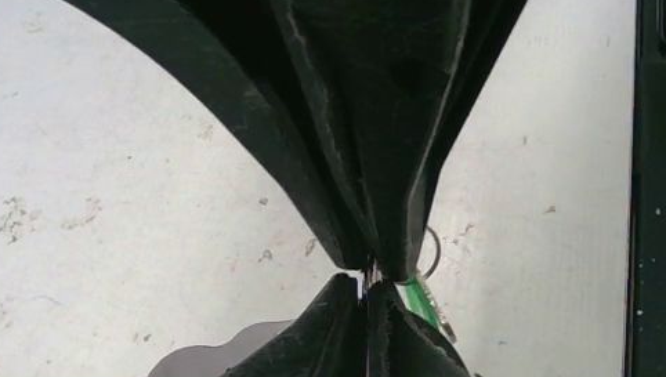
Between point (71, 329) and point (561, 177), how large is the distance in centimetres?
26.8

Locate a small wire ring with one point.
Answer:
(438, 252)

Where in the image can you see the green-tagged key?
[420,303]

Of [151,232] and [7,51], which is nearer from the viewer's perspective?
[151,232]

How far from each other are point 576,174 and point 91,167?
11.55 inches

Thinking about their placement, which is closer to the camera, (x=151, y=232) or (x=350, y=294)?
(x=350, y=294)

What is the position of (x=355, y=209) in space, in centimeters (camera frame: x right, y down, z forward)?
(0.5, 0.4, 11.7)

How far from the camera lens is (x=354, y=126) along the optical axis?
3.59 inches

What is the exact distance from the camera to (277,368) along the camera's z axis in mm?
86

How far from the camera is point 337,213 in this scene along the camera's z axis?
124mm

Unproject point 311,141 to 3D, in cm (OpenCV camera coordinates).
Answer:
(-0.3, -0.8, 10.6)

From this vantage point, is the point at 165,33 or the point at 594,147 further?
the point at 594,147

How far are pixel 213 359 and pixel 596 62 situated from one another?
0.277 m

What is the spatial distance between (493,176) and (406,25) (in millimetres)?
265

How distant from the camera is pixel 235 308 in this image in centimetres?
30.2

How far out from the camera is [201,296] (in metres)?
0.312

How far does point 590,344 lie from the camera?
24.9 cm

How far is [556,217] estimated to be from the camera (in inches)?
11.55

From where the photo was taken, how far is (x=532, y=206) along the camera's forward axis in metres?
0.300
